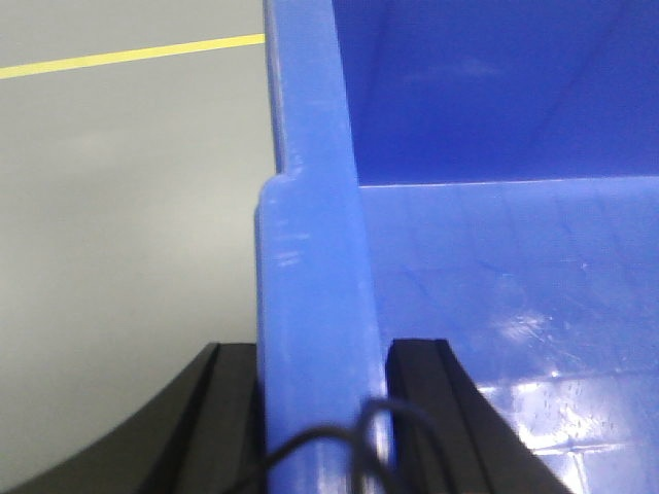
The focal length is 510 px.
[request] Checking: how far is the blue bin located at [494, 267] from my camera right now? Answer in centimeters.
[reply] 30.2
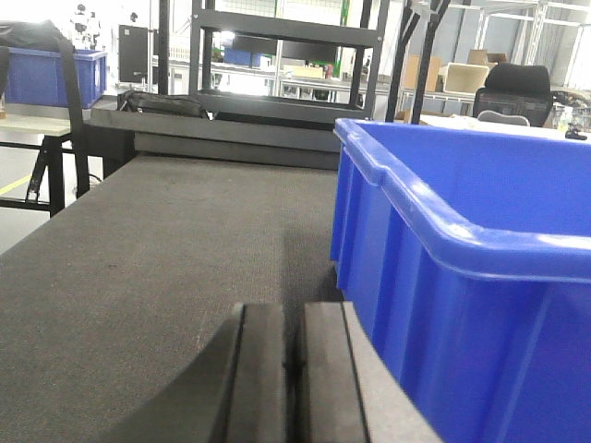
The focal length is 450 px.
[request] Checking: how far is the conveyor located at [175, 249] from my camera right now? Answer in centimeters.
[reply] 54.2
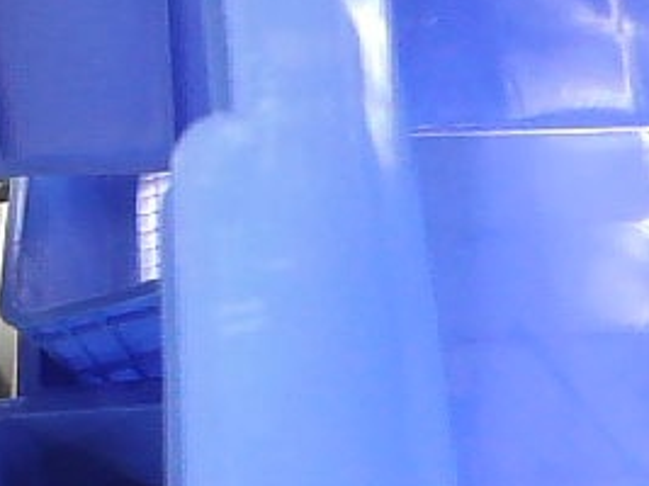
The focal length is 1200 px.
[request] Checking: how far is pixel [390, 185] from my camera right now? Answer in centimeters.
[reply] 10.8
